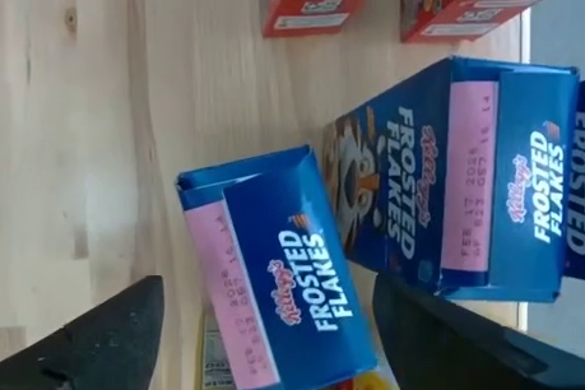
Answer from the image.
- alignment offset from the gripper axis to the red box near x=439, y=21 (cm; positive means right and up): [8.8, 8.0]
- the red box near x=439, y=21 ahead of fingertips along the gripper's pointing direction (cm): 13.2
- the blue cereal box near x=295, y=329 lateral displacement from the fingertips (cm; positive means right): 0.5
